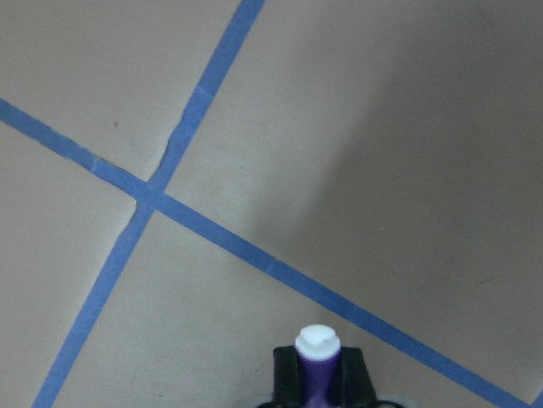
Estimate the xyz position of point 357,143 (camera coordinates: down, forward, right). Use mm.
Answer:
(-30, 220, 42)

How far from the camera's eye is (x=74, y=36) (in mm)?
218

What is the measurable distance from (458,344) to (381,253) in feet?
0.219

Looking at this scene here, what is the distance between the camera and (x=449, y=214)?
0.224 m

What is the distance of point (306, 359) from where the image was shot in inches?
5.60

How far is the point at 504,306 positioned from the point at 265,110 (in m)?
0.161

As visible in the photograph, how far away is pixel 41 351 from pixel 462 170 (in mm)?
246

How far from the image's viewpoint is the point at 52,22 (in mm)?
217

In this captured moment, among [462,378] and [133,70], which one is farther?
[462,378]

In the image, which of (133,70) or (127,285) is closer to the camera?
(133,70)

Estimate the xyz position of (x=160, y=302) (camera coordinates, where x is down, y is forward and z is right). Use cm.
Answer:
(5.3, 24.0, -6.0)

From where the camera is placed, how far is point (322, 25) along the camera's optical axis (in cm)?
21.1

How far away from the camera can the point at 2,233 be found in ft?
0.780

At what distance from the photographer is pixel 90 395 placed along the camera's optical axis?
253 millimetres

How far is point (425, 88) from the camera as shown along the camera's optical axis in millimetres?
213

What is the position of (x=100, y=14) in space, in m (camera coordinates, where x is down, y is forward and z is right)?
(-0.089, 0.215, -0.081)

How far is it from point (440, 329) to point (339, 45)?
156 mm

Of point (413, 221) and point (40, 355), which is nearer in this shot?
point (413, 221)

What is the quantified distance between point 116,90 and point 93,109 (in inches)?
0.60

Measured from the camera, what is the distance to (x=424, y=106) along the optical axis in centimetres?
21.5

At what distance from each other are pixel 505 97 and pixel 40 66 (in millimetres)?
225
